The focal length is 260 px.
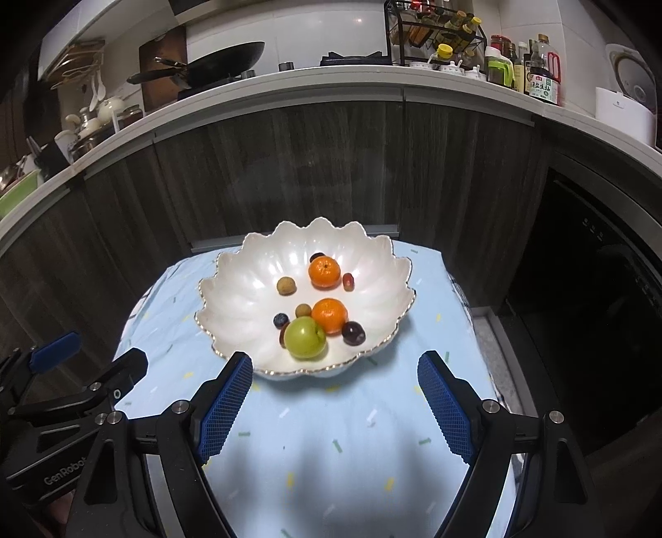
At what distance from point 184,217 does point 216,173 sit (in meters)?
0.166

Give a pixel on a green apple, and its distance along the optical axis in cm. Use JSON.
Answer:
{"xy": [305, 337], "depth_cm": 27.4}

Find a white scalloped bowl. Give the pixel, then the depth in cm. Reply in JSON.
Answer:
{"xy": [240, 285], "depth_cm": 37.8}

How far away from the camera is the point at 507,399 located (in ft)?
2.138

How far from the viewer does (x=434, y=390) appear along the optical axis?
0.304ft

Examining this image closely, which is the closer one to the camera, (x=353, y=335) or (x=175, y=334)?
(x=353, y=335)

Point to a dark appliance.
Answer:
(599,269)

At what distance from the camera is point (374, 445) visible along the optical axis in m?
0.219

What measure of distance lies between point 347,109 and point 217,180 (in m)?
0.338

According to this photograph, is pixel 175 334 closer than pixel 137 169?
Yes

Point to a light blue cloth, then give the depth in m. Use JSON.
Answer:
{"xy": [331, 421], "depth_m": 0.243}

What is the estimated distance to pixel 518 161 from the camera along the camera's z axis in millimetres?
467

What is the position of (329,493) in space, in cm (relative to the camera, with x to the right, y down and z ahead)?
(-0.4, 19.8, 18.4)

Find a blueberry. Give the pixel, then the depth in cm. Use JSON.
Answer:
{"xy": [280, 320], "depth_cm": 33.2}

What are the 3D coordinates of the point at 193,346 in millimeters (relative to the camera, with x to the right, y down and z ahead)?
(-205, 88, 322)

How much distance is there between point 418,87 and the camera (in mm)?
387

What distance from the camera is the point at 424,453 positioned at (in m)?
0.203

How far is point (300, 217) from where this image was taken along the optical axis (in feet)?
1.989

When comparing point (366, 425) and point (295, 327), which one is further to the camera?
point (295, 327)

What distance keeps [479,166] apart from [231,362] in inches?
25.27

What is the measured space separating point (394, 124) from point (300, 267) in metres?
0.359

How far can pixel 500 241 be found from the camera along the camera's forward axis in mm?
636
